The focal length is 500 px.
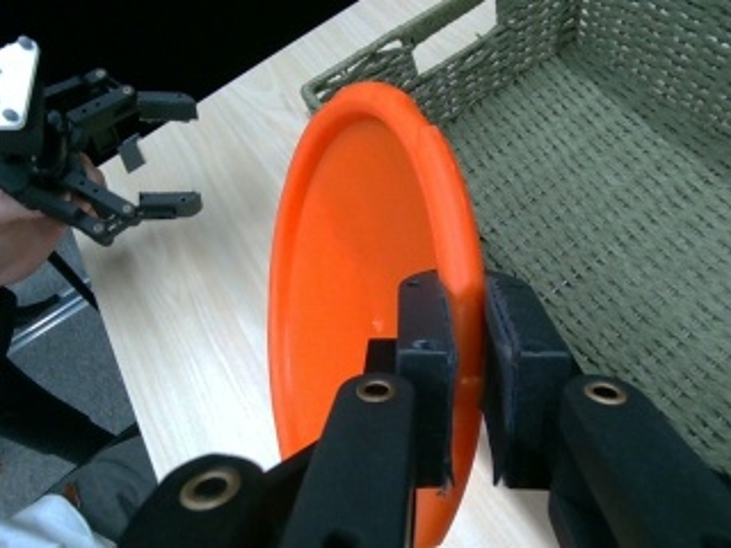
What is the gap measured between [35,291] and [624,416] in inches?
70.92

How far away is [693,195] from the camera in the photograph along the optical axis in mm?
349

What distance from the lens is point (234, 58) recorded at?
2.604 feet

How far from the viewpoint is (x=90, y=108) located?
38.1cm

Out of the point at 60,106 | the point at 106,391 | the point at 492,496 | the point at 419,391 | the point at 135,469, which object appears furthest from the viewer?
the point at 106,391

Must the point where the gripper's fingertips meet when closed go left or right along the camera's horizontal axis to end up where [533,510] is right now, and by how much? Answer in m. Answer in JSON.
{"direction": "right", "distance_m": 0.084}

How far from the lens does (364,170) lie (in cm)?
18.8

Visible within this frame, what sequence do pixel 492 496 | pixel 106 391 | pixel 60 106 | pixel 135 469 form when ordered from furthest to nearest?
1. pixel 106 391
2. pixel 135 469
3. pixel 60 106
4. pixel 492 496

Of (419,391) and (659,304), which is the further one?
(659,304)

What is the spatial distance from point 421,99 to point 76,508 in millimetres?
496

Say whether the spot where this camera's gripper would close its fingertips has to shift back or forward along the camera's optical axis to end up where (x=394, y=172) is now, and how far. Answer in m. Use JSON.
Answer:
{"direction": "forward", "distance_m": 0.061}

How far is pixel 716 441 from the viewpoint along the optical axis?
0.912 feet

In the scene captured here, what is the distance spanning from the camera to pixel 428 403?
7.5 cm

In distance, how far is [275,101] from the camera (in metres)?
0.542

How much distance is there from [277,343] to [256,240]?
22.6cm

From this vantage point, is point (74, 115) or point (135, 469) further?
point (135, 469)

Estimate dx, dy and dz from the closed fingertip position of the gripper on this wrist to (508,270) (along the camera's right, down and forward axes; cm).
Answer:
(8.9, -0.9, 25.6)

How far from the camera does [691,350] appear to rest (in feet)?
0.997

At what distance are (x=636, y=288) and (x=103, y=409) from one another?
133.2 centimetres

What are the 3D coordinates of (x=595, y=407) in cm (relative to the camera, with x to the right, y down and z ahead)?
(3.0, 1.8, 6.3)

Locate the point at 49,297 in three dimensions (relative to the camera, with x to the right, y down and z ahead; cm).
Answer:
(-89.5, 6.8, 149.4)

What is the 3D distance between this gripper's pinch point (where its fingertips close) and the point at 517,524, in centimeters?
24.8

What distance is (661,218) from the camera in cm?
34.9

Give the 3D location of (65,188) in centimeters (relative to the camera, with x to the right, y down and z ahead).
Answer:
(-20.8, -6.0, 36.5)

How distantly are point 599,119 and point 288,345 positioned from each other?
1.064 feet

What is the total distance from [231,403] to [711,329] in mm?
348

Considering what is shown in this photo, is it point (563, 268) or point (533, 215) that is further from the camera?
point (533, 215)
